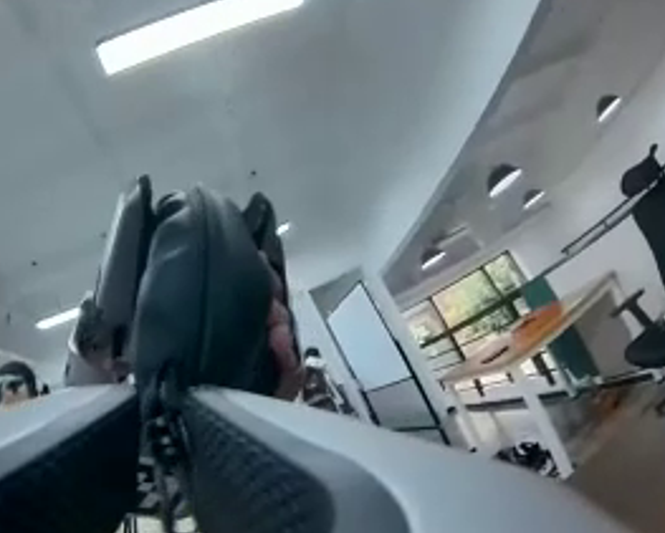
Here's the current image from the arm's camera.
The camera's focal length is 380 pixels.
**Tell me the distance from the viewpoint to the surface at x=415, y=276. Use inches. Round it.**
293 in

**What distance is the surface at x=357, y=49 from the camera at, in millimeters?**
3616 mm

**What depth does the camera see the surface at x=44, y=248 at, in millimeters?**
3705 mm

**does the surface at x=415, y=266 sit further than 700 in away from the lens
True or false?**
false

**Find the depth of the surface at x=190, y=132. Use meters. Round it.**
3.42 m

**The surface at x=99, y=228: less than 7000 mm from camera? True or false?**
true

